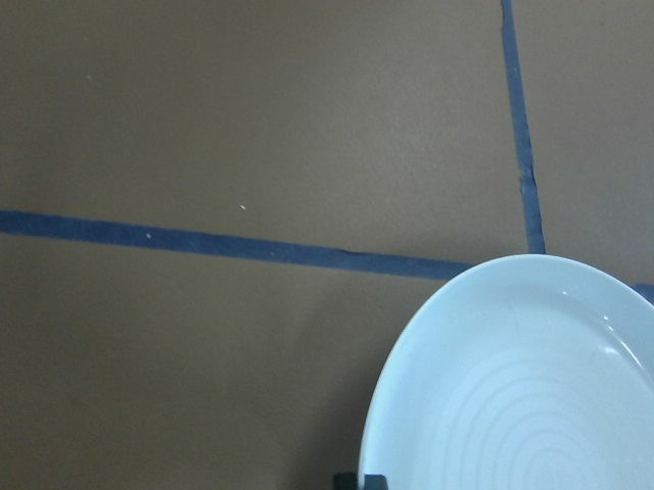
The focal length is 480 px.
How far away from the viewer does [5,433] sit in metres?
0.164

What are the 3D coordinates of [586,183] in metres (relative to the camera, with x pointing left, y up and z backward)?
(-0.138, 0.035, -0.254)

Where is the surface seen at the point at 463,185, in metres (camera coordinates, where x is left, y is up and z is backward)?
(-0.068, 0.032, -0.239)

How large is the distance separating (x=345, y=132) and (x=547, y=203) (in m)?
0.111

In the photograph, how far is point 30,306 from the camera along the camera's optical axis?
0.578 feet

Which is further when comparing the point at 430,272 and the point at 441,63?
the point at 441,63

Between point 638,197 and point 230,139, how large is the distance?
219 millimetres

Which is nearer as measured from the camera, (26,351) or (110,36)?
(26,351)

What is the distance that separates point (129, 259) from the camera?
189 millimetres

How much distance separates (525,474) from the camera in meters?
0.201

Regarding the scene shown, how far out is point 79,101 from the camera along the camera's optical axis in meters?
0.200

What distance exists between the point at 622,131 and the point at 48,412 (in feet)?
1.024

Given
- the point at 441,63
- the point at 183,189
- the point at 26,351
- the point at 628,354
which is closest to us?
the point at 26,351

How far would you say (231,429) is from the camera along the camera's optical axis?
0.181 meters

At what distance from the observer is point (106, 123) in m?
0.200

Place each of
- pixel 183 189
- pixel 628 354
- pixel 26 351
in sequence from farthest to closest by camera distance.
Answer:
pixel 628 354 → pixel 183 189 → pixel 26 351

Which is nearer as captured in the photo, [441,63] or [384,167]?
[384,167]

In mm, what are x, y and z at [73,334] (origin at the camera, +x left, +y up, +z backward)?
(95, -32, -177)

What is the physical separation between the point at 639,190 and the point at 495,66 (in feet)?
0.342

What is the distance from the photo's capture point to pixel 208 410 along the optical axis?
0.181 metres

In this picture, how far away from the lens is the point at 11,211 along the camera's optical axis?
0.183 metres

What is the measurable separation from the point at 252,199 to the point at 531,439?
0.525ft

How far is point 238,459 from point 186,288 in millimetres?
69
